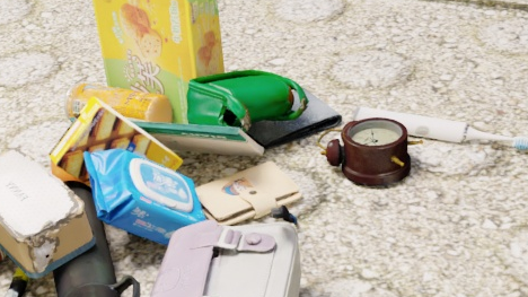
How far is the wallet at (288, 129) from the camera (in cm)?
136.9
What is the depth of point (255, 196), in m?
1.218
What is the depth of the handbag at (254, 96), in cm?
129.3
